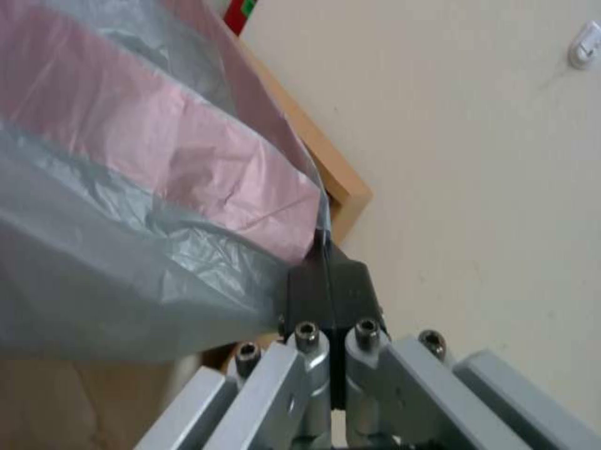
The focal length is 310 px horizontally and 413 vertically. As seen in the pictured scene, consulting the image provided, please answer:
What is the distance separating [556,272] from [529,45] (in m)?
0.307

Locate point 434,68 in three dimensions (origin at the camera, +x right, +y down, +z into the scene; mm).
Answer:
(256, -228, 582)

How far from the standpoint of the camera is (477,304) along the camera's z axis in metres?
0.583

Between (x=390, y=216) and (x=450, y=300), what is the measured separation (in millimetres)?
170

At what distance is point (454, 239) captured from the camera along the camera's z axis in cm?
59.0

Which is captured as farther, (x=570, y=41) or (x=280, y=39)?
(x=280, y=39)

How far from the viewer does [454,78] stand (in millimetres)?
573

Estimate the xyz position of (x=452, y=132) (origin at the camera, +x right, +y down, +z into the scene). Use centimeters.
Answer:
(28.9, -13.5, 58.0)

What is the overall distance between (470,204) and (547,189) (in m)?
0.125

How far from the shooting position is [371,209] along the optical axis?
63.3 centimetres

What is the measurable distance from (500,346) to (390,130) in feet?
1.238

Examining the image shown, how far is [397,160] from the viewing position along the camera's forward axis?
61.2cm

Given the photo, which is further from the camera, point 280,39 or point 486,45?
point 280,39

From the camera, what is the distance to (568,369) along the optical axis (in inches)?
21.39

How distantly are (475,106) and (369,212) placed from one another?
0.804ft

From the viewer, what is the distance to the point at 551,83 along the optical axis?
0.528m

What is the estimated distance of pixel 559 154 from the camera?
0.530 metres

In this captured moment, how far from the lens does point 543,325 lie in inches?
21.73

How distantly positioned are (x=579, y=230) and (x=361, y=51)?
0.465 meters

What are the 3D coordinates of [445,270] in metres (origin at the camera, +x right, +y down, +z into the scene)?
(0.284, 0.067, 0.597)
